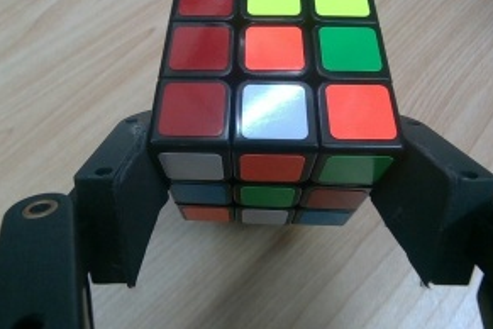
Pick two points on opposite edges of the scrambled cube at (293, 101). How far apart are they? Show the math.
Actual span ~ 5.5 cm
Edge pixels: (155, 101), (395, 101)
Apparent span = 395 - 155 = 240 px
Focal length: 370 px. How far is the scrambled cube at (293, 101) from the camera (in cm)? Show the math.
Depth = focal length * actual span / apparent span = 370 * 5.5 / 240 = 8.5 cm
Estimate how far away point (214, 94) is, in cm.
8.5
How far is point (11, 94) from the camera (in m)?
0.195
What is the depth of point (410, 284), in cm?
13.6
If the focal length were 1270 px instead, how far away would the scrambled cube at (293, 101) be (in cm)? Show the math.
Depth = focal length * actual span / apparent span = 1270 * 5.5 / 240 = 29.1 cm
